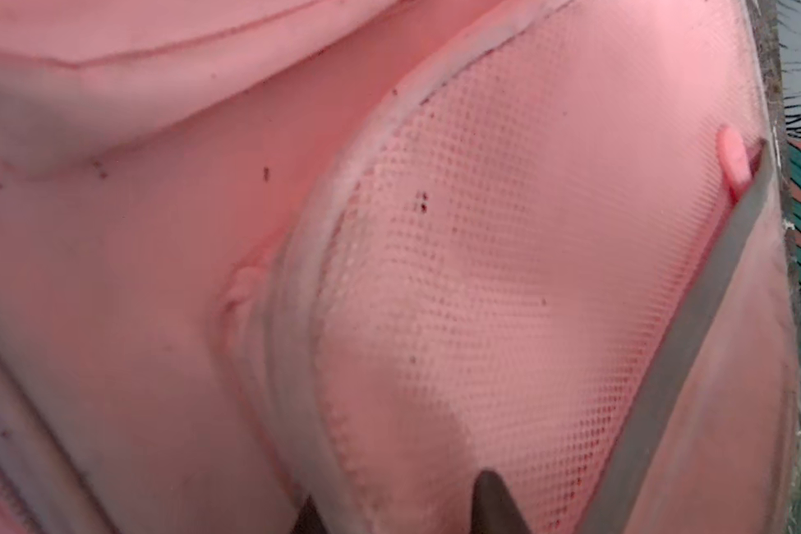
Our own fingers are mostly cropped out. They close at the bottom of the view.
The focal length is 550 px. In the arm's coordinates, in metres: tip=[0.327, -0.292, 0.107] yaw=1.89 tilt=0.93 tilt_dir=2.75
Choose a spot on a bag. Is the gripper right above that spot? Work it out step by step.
Bag: pixel (220, 51)
Where the gripper would land: (400, 506)
Gap right in the picture ≈ -0.033 m
Gap up in the picture ≈ 0.070 m
Picture right, in the arm's axes = (cos(yaw), sin(yaw)) = (cos(1.89), sin(1.89)) = (-0.314, 0.949)
Picture up, in the arm's axes = (-sin(yaw), cos(yaw)) = (-0.949, -0.314)
Move = gap right · picture right + gap up · picture up = -0.033 · (-0.314, 0.949) + 0.070 · (-0.949, -0.314) = (-0.056, -0.053) m
New position = tip + move = (0.327, -0.292) + (-0.056, -0.053) = (0.271, -0.345) m
Length of the move = √((-0.056)² + (-0.053)²) = 0.077 m
Lined up (within 0.02 m)? 0.077 ≥ 0.02, so no
